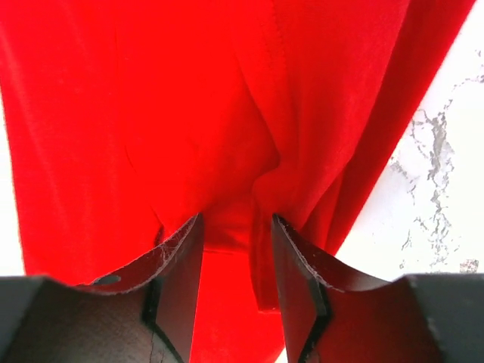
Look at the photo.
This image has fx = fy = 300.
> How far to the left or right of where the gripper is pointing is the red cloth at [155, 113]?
The lateral offset of the red cloth from the gripper fingertips is 41 mm left.
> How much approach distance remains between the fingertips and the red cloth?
The forward distance from the fingertips along the gripper's axis to the red cloth is 44 mm.
